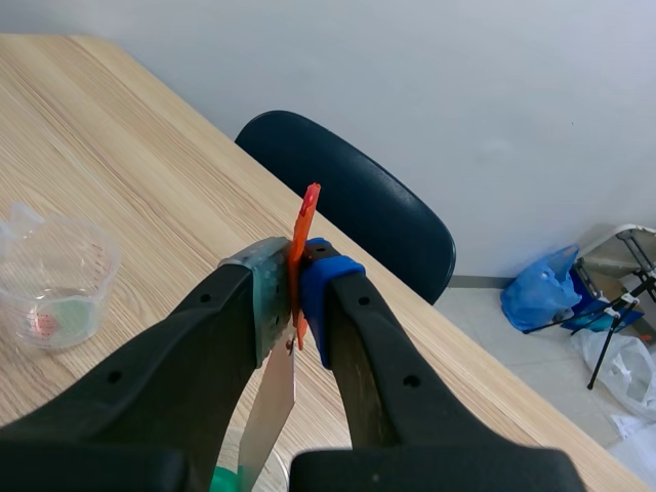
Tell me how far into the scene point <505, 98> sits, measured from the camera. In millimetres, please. Looks like 1149 mm.
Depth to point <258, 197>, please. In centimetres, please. Roughly 61.2 cm from the viewpoint.
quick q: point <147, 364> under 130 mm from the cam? yep
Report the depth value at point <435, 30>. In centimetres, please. Estimated at 94.4 cm.
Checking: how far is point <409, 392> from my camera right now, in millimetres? About 63 mm.
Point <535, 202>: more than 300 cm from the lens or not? nope
